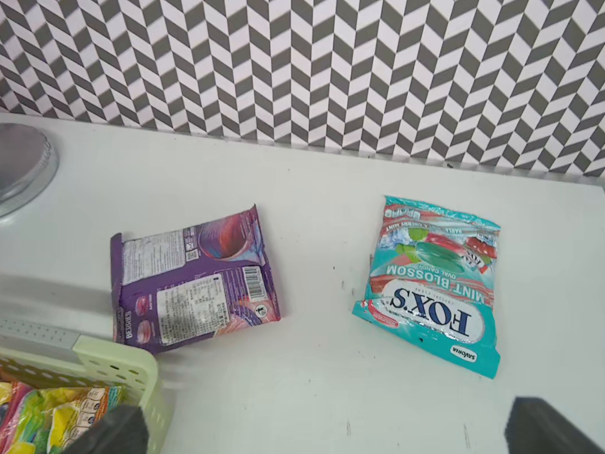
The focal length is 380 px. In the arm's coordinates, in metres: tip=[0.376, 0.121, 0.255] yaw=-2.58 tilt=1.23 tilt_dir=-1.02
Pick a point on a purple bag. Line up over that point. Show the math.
Purple bag: pixel (197, 279)
Spot straight below the gripper: below the image
Error right in the image: about -0.096 m
Error up in the image: about 0.176 m
Image right, in the arm's axes = (cos(yaw), sin(yaw)) = (cos(-2.58), sin(-2.58)) = (-0.846, -0.533)
Image up, in the arm's axes = (-sin(yaw), cos(yaw)) = (0.533, -0.846)
Move = error right * image right + error up * image up = -0.096 * (-0.846, -0.533) + 0.176 * (0.533, -0.846) = (0.175, -0.098) m
New position = tip + move = (0.376, 0.121) + (0.175, -0.098) = (0.551, 0.023) m
Length of the move = sqrt(0.175^2 + (-0.098)^2) = 0.201 m
Lined up already (within 0.02 m)? 0.201 >= 0.02, so no
